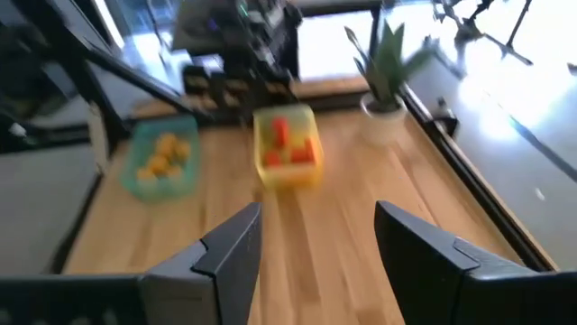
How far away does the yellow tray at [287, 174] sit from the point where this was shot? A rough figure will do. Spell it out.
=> Fifty-four centimetres
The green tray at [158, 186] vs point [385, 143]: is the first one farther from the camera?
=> Nope
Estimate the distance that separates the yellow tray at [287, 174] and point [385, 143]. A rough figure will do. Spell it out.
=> Twenty-five centimetres
